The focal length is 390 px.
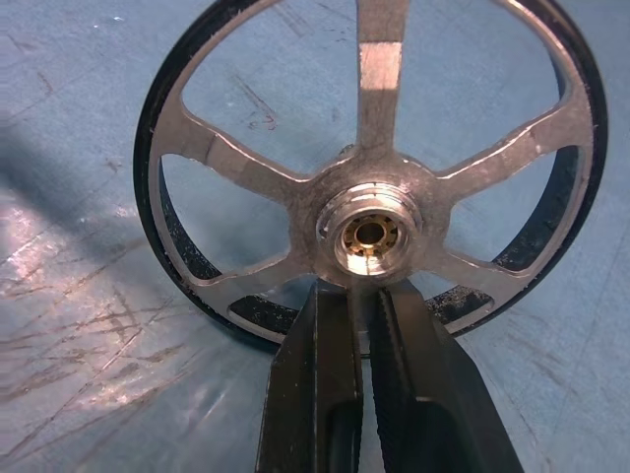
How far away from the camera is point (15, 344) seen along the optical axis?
93mm

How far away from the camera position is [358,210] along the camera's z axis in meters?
0.073

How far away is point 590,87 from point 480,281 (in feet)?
0.142

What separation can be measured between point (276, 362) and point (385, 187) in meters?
0.038

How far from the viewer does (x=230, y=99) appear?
138mm

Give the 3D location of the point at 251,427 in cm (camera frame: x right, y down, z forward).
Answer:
(-1.5, 4.8, 9.7)

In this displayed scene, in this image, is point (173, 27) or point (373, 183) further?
point (173, 27)

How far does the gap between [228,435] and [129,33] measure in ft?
0.457

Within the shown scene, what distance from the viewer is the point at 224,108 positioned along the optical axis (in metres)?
0.136

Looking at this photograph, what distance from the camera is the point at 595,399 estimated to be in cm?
12.2

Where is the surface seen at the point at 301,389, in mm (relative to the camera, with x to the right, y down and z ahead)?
(-2, 25, 62)

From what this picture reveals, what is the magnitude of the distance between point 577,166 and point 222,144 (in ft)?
0.230

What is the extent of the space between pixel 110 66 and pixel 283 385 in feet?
0.414

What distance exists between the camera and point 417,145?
0.490 ft

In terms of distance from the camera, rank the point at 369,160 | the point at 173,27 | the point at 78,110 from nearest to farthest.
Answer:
1. the point at 369,160
2. the point at 78,110
3. the point at 173,27

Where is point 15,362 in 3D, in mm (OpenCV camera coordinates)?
(-71, 30, 91)

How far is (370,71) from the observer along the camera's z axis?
65 mm

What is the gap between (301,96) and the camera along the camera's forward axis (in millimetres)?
146

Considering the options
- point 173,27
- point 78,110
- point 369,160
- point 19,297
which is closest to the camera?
point 369,160

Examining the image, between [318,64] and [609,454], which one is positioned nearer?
[609,454]

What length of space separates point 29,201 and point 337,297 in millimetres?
92

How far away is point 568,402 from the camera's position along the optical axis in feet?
0.391
